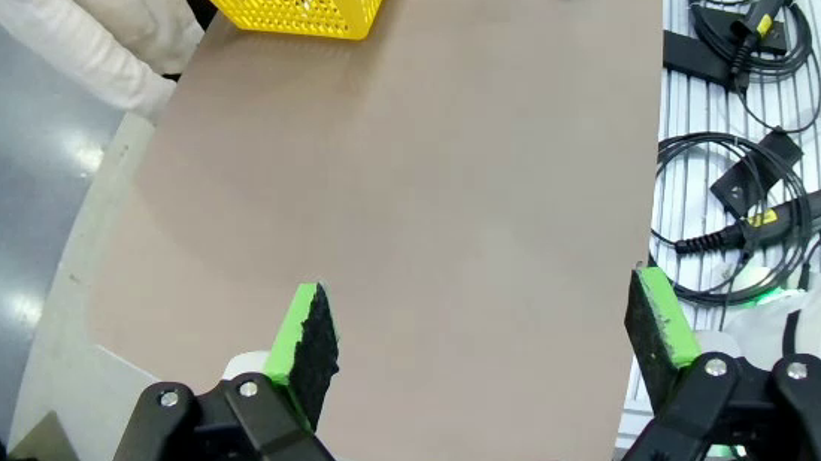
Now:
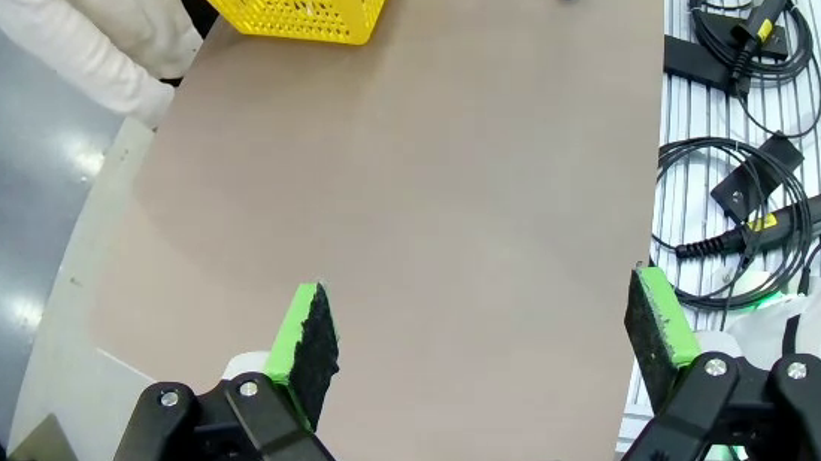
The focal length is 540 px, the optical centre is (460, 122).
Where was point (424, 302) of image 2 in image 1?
[423, 297]
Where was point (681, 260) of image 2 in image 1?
[680, 255]
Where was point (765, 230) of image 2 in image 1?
[764, 226]
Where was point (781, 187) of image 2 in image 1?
[780, 182]
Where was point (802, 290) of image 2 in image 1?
[802, 285]
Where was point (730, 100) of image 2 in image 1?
[729, 96]
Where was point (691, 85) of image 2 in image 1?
[691, 81]
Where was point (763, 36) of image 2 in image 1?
[762, 31]
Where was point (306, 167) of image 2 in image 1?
[305, 163]
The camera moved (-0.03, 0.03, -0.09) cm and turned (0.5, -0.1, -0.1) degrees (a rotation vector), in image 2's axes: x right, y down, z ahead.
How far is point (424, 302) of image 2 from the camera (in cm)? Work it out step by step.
In image 1: (423, 297)
Lens distortion: small
With the camera's turn undone = (423, 297) rotated by (-0.5, 0.1, 0.1) degrees = (424, 302)
Shift in x = 424 - 424 = 0 px, too small to triangulate
Depth ≈ 49.0 cm
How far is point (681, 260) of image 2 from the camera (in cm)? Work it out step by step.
In image 1: (680, 255)
Lens distortion: too large to triangulate
Depth ≈ 61.4 cm
